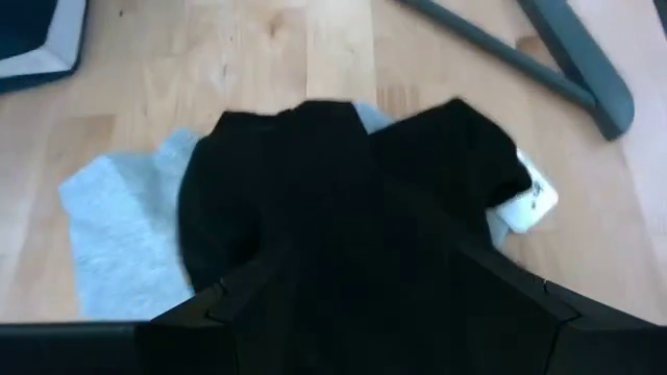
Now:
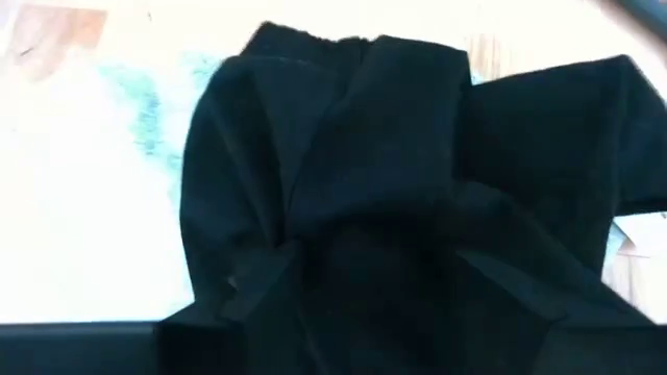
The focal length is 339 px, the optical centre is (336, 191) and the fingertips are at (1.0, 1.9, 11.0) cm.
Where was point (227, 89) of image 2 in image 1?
[203, 157]
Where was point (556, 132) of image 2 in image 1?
[428, 155]
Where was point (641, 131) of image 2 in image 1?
[482, 147]
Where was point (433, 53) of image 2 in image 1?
[335, 110]
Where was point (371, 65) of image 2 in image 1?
[294, 124]
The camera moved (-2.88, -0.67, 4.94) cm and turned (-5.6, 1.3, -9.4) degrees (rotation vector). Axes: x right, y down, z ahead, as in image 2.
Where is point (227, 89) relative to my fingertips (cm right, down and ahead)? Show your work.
Same point in image 1: (203, 157)
Lens distortion: small
Corrected for the turn = (203, 157) rotated by (5.6, -1.3, 9.4) degrees = (202, 100)
Parallax in x = 202 - 227 = -25 px
Pixels from centre = 202 - 336 = -134 px
Depth = (focal length * move right - pixels from centre * move ahead) / parallax = (339 * (-2.88) - (-134) * 4.94) / (-25) = (-976.32 - (-661.96)) / (-25) = -314.36 / (-25) = 12.6 cm
Right of the camera = (x - centre x) * depth / focal length = (227 - 336) * 12.6 / 339 = -4.1 cm
Down from the camera = (y - centre y) * depth / focal length = (89 - 191) * 12.6 / 339 = -3.8 cm
From the fingertips = (right, down, depth) - fingertips = (-4.1, -3.8, 12.6) - (1.0, 1.9, 11.0) = (-5.1, -5.7, 1.6) cm
If I closed now, would that point be between the fingertips? no
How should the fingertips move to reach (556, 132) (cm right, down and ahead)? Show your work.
Same point in image 1: (428, 155)
Lens distortion: small
Corrected for the turn = (428, 155) rotated by (5.6, -1.3, 9.4) degrees = (428, 137)
Parallax in x = 428 - 556 = -128 px
Pixels from centre = 428 - 336 = 92 px
Depth = (focal length * move right - pixels from centre * move ahead) / parallax = (339 * (-2.88) - 92 * 4.94) / (-128) = (-976.32 - 454.48) / (-128) = -1430.8 / (-128) = 11.2 cm
Right of the camera = (x - centre x) * depth / focal length = (556 - 336) * 11.2 / 339 = 7.3 cm
Down from the camera = (y - centre y) * depth / focal length = (132 - 191) * 11.2 / 339 = -1.9 cm
From the fingertips = (right, down, depth) - fingertips = (7.3, -1.9, 11.2) - (1.0, 1.9, 11.0) = (6.3, -3.8, 0.2) cm
If I closed now, would that point be between the fingertips? no
